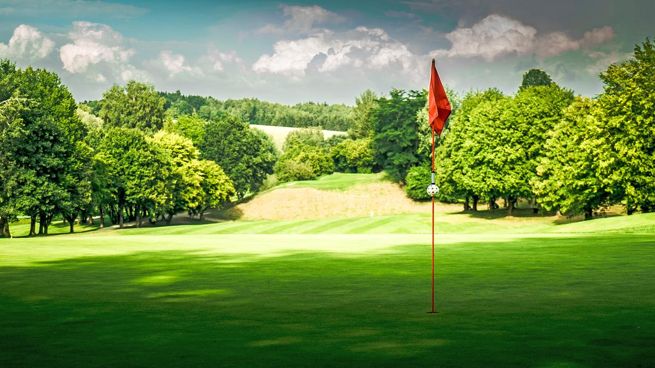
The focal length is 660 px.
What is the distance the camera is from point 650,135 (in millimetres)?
58000

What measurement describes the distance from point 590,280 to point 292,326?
11295mm

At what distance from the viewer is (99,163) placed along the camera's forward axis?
75.9m

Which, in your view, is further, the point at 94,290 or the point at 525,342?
the point at 94,290

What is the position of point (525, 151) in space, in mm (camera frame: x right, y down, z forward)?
(22625, -3745, 75688)

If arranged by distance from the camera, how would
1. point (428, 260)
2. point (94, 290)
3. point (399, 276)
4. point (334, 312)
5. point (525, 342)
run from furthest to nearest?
1. point (428, 260)
2. point (399, 276)
3. point (94, 290)
4. point (334, 312)
5. point (525, 342)

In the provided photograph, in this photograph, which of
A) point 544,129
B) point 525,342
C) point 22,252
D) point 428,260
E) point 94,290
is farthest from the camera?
point 544,129

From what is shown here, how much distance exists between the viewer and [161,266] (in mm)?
27469

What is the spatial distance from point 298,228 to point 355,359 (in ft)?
216

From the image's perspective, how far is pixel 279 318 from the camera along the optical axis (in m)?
14.3

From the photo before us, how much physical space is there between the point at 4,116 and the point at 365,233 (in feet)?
123

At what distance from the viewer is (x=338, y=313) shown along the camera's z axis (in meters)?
14.8

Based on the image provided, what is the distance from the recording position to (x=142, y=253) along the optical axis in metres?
35.1

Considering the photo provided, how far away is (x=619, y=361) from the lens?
10016 millimetres

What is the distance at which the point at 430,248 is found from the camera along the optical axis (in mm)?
35688

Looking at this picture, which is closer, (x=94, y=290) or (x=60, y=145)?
(x=94, y=290)

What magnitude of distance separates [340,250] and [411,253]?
14.6 ft

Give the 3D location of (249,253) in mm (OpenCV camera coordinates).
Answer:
(-4010, 3602, 34125)

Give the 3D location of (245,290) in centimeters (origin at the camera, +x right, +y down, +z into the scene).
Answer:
(-238, 310, 1928)

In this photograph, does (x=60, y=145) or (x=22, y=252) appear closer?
(x=22, y=252)

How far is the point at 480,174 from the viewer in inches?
3031

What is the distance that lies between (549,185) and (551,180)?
1.07m

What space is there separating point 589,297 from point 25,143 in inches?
2345
